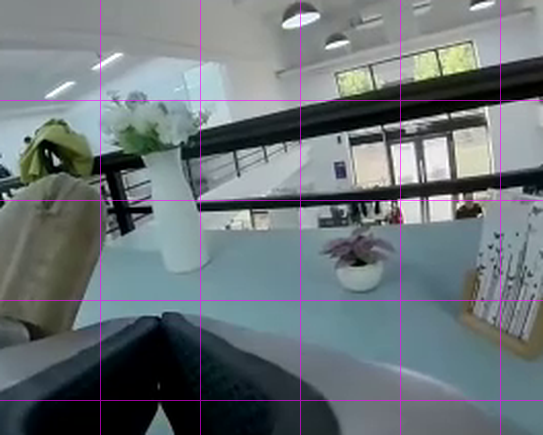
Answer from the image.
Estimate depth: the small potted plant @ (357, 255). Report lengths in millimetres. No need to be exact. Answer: 428 mm from the camera.
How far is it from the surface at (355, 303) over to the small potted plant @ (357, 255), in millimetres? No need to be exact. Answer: It comes to 63 mm.
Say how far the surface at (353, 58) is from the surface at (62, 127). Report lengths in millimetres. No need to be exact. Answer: Somewhere around 6218 mm.
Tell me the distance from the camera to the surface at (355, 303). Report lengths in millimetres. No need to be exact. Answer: That's 434 mm.
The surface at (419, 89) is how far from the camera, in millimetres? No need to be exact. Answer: 632 mm.
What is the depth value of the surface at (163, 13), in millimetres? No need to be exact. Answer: 3289 mm or so.
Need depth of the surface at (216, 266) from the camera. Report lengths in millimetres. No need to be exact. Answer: Estimated at 600 mm.
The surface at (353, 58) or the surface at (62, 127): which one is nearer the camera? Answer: The surface at (62, 127) is in front.
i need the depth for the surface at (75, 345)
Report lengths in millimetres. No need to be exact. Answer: Somewhere near 79 mm.
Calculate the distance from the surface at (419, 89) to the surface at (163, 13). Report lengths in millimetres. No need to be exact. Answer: Just about 3909 mm.
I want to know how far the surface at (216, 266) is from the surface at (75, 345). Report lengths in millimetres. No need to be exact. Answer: roughly 526 mm
